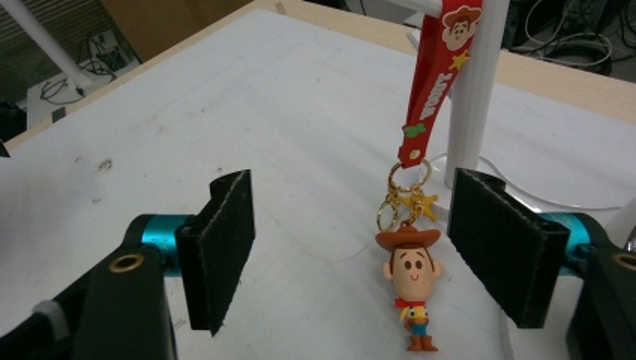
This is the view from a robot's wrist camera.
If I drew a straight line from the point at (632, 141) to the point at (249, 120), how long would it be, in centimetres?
33.2
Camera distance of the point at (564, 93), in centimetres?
29.8
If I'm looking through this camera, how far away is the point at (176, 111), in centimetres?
41.1
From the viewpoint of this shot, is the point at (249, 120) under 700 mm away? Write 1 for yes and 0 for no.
1
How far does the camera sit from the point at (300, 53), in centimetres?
43.1
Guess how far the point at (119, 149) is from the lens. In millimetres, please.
386
